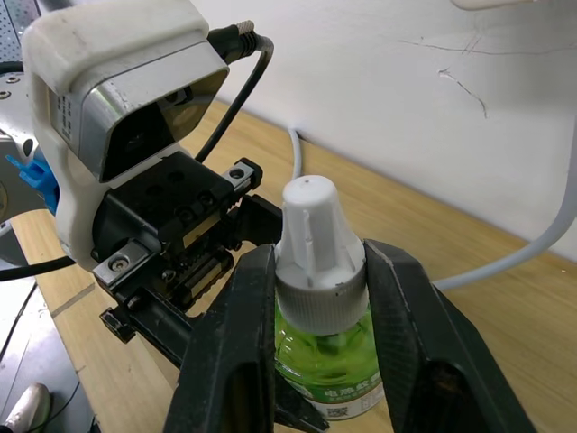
(1) how far away is the surface at (487, 115) from the camera in this shot
Round it.
Solution: 22 centimeters.
(2) Not the pixel distance, the real one: how far is the surface at (564, 92) from the surface at (361, 285)? Round it.
Solution: 17 centimeters.
(3) How far away from the viewer does the surface at (196, 103) sit? Round it.
Solution: 11 centimeters.
(4) Camera distance of the surface at (205, 35)? Round it.
Solution: 10 centimeters.
